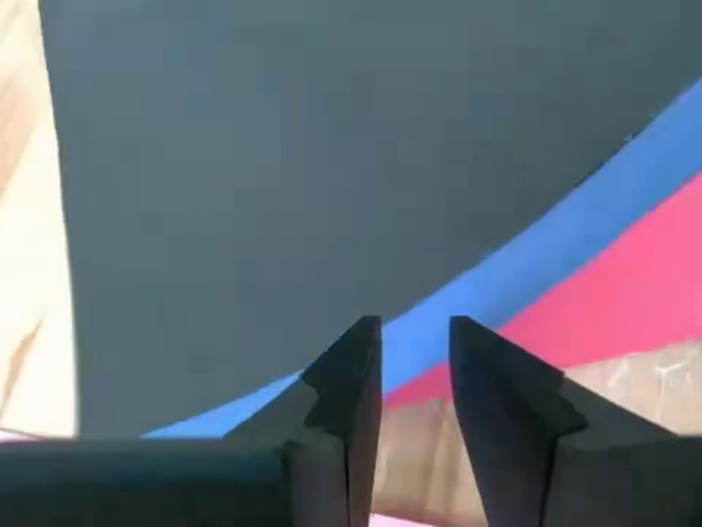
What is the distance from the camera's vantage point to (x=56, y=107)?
0.231 meters

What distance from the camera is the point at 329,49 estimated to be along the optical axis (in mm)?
210

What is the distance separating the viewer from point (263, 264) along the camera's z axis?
182 millimetres

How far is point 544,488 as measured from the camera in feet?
0.198

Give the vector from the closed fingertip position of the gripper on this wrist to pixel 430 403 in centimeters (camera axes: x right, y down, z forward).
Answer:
(1.1, 2.7, 4.6)

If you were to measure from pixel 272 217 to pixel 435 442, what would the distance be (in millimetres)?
101

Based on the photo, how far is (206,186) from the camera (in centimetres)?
19.9

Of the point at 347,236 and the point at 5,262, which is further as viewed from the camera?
the point at 5,262

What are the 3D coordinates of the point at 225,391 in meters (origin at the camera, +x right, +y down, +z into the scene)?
(-0.043, 0.045, 0.169)

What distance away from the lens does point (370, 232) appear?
177 mm

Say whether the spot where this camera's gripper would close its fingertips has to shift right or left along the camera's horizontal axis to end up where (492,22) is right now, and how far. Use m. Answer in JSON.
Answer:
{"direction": "right", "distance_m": 0.044}

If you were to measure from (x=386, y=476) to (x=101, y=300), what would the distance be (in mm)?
128

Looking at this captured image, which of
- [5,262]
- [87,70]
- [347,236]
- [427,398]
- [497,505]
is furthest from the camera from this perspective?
[87,70]

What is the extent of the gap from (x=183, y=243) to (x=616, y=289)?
6.29 inches

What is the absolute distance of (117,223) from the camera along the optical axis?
20.2 centimetres

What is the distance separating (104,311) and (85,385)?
28 millimetres

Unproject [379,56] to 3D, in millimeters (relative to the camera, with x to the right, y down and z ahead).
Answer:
(12, -88, 203)

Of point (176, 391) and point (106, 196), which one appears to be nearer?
point (176, 391)

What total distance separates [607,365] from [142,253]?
0.175m

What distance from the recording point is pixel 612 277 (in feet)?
0.509

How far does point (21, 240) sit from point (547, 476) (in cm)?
22.6

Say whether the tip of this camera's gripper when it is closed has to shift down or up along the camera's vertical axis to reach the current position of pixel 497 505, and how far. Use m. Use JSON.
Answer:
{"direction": "down", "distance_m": 0.021}

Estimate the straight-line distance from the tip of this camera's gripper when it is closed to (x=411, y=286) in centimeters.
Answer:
6.0

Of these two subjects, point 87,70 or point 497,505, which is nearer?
point 497,505

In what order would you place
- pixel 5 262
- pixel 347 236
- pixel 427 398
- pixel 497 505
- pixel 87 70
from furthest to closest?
pixel 87 70 → pixel 5 262 → pixel 347 236 → pixel 427 398 → pixel 497 505

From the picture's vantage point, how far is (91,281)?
19.5 cm

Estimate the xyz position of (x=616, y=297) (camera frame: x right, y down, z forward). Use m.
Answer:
(0.088, 0.011, 0.153)
